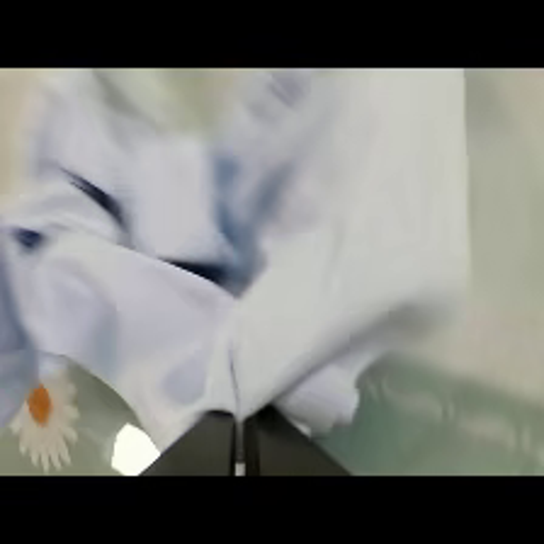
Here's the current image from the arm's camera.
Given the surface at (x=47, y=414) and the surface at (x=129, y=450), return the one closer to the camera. the surface at (x=129, y=450)
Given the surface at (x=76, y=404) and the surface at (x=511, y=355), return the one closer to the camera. the surface at (x=511, y=355)
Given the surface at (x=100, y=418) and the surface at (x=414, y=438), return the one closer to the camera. the surface at (x=414, y=438)
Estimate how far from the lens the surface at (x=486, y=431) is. 25.4 centimeters
